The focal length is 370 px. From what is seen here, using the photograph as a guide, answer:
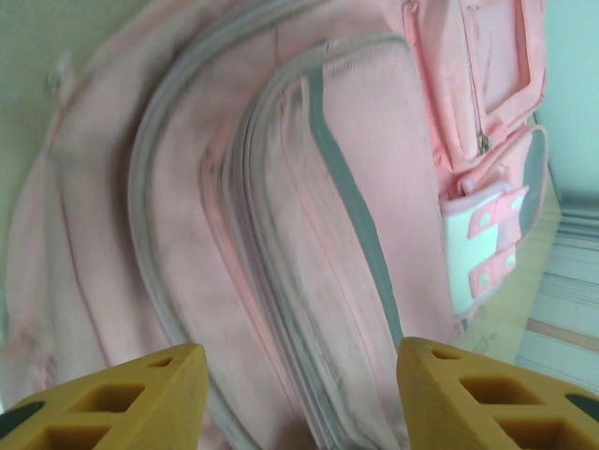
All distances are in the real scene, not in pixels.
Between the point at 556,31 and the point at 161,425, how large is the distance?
683mm

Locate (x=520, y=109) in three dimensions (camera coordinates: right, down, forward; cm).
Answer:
(18.1, -9.1, 29.0)

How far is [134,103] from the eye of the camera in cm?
17.2

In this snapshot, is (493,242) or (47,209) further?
(493,242)

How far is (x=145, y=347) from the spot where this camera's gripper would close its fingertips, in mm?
111

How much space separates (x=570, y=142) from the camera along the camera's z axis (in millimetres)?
698

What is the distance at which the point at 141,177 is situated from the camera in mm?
165

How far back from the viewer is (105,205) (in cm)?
16.9

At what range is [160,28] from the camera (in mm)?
177

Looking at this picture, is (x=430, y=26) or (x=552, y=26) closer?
(x=430, y=26)

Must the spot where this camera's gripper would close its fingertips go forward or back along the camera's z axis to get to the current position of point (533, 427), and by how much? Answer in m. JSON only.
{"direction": "back", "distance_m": 0.035}

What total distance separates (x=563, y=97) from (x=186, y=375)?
0.76m

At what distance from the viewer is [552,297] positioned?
2.493ft

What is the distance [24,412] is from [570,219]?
39.20 inches

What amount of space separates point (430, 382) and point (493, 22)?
0.27 metres

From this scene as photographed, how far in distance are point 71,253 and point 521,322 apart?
76.2 centimetres

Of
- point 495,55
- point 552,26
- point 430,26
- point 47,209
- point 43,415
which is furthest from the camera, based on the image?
point 552,26

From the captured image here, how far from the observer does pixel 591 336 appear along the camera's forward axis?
2.275 feet

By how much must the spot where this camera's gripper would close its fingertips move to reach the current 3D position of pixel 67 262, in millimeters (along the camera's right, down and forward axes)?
(-104, -16, 70)

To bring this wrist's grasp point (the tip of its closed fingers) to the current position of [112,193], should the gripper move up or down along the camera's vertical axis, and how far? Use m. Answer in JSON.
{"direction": "up", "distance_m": 0.048}

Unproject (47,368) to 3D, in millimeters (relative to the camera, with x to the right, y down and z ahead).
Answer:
(-115, 67, 167)

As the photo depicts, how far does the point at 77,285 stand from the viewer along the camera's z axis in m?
0.17

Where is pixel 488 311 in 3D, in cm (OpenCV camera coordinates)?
(29.5, 13.6, 55.6)

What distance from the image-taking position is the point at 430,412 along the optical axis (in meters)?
0.07

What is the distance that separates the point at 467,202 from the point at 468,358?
0.19 meters

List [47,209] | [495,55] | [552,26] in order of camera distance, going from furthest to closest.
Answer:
[552,26]
[495,55]
[47,209]

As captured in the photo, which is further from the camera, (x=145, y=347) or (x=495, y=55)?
(x=495, y=55)
